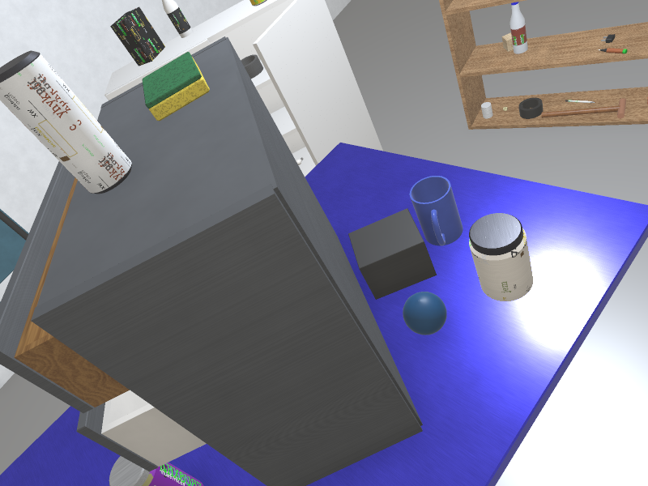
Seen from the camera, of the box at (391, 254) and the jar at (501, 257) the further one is the box.
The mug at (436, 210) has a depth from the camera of 78.4 cm.
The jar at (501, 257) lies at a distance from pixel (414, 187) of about 23.0 cm.
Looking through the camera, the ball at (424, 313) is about 68.8 cm away.
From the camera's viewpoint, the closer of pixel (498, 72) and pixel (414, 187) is pixel (414, 187).
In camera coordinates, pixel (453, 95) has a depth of 266.8 cm.
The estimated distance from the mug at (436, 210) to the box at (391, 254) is 11.4 cm.
